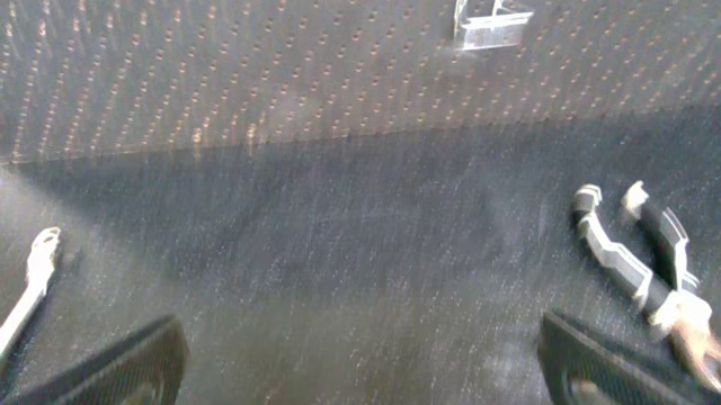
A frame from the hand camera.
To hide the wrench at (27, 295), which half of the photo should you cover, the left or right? Left
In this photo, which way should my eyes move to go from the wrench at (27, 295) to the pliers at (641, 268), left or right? Right
